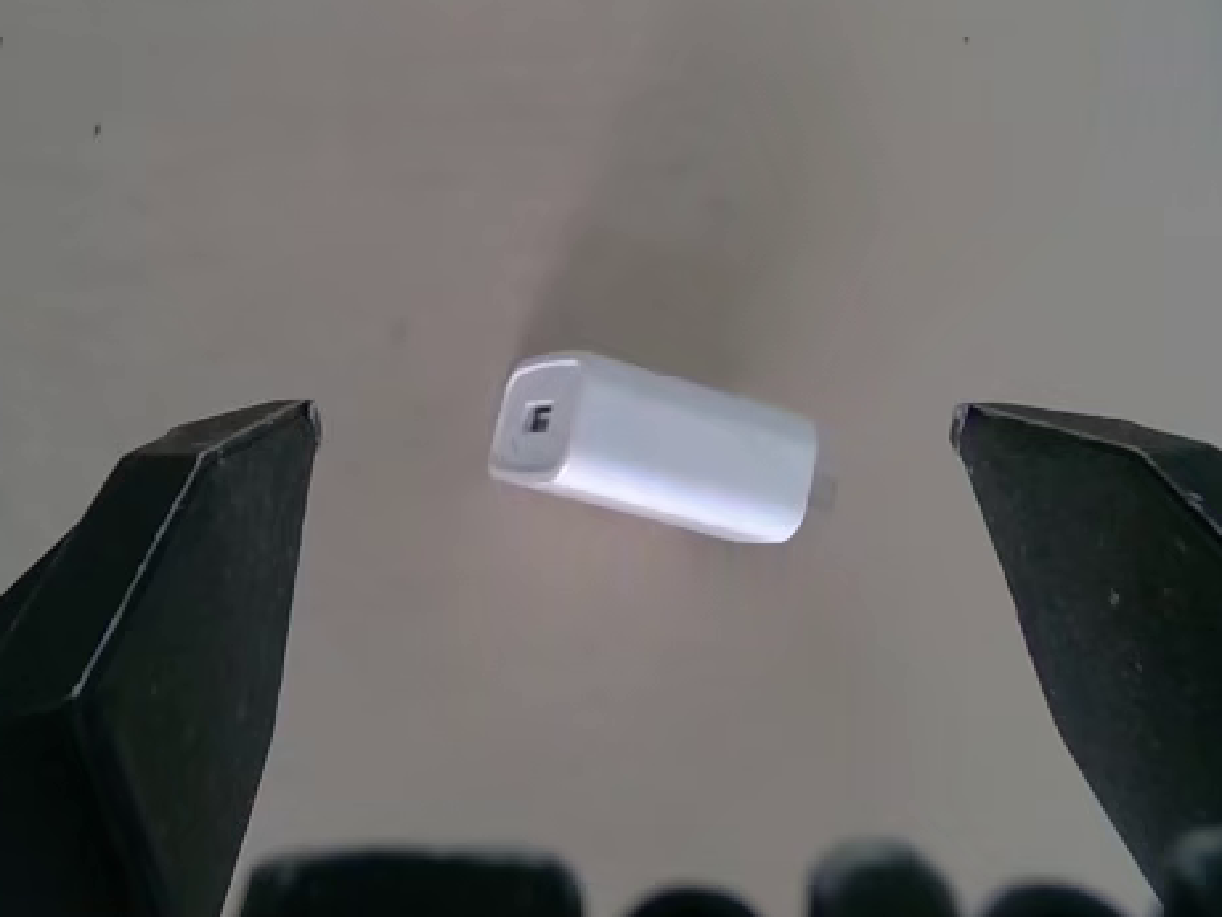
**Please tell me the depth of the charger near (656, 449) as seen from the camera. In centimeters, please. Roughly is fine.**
The charger near (656, 449) has a depth from the camera of 18 cm.

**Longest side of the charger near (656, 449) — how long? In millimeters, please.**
Judging from the image, the charger near (656, 449) is about 61 mm long.

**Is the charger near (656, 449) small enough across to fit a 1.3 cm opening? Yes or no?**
no

